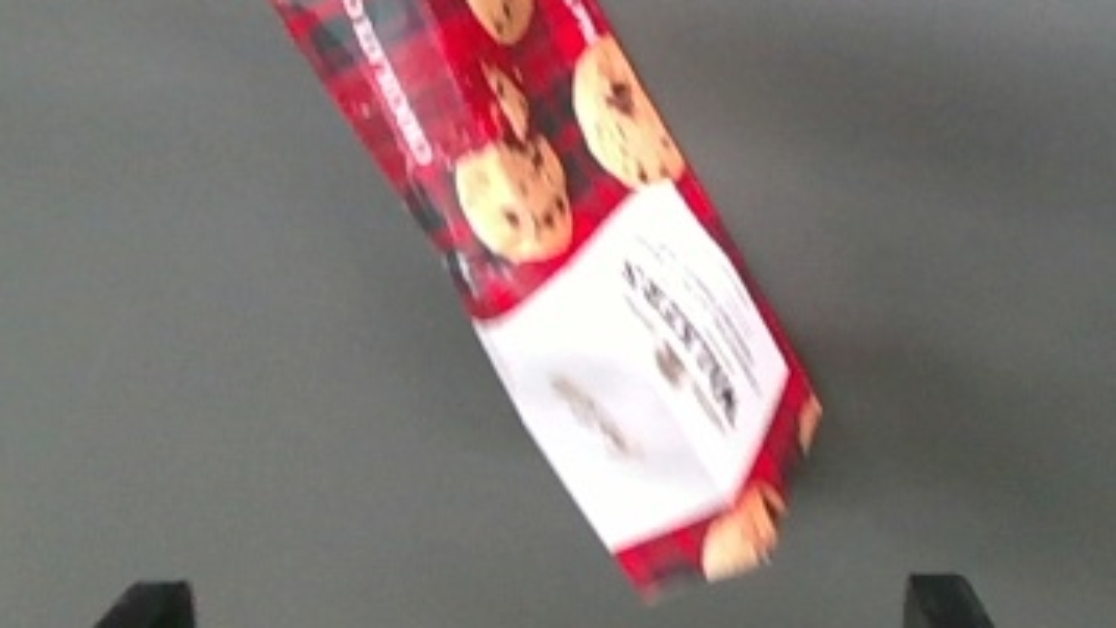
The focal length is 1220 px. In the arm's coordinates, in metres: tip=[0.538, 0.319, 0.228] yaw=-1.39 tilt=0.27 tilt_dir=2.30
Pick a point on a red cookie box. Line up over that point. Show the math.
Red cookie box: pixel (498, 132)
Spot straight below the gripper: (757, 144)
Error right in the picture ≈ -0.055 m
Error up in the picture ≈ 0.022 m
Picture right, in the arm's axes = (cos(yaw), sin(yaw)) = (cos(-1.39), sin(-1.39)) = (0.180, -0.984)
Picture up, in the arm's axes = (-sin(yaw), cos(yaw)) = (0.984, 0.180)
Move = error right * picture right + error up * picture up = -0.055 * (0.180, -0.984) + 0.022 * (0.984, 0.180) = (0.012, 0.058) m
Target = tip + move = (0.538, 0.319) + (0.012, 0.058) = (0.550, 0.377) m
Distance to move = sqrt(0.012^2 + 0.058^2) = 0.059 m
Lined up before the move (within 0.02 m)? 0.059 >= 0.02, so no
